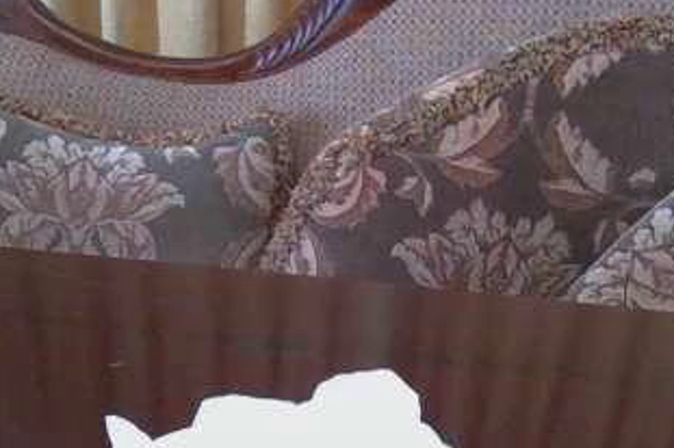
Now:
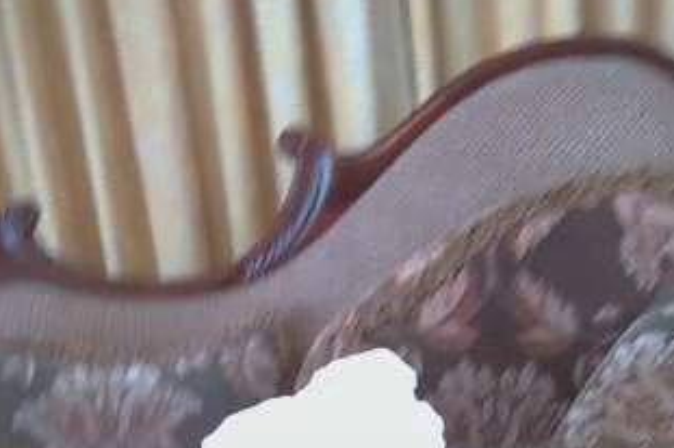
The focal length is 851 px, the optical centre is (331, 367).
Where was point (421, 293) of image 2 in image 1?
[447, 117]
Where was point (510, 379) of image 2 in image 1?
[524, 230]
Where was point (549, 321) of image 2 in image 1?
[581, 173]
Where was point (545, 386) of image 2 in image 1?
[559, 243]
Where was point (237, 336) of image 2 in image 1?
[235, 132]
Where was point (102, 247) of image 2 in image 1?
[100, 10]
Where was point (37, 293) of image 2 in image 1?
[20, 44]
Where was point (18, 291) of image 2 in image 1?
out of view
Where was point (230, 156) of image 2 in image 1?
out of view
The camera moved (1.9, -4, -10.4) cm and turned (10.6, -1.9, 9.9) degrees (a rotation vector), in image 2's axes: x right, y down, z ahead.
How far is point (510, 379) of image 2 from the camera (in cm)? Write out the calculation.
Match in image 1: (524, 230)
Lens distortion: small
Corrected for the turn = (524, 230) rotated by (-10.6, 1.9, -9.9) degrees = (538, 354)
Parallax in x = 538 - 510 = 28 px
Pixels from centre = 538 - 331 = 207 px
Depth = (focal length * move right - pixels from centre * move ahead) / parallax = (851 * 1.9 - 207 * (-10.4)) / 28 = (1616.9 - (-2152.8)) / 28 = 3769.7 / 28 = 134.6 cm
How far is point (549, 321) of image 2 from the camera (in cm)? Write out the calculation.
Match in image 1: (581, 173)
Lens distortion: small
Corrected for the turn = (581, 173) rotated by (-10.6, 1.9, -9.9) degrees = (581, 291)
Parallax in x = 581 - 549 = 32 px
Pixels from centre = 581 - 331 = 250 px
Depth = (focal length * move right - pixels from centre * move ahead) / parallax = (851 * 1.9 - 250 * (-10.4)) / 32 = (1616.9 - (-2600)) / 32 = 4216.9 / 32 = 131.8 cm
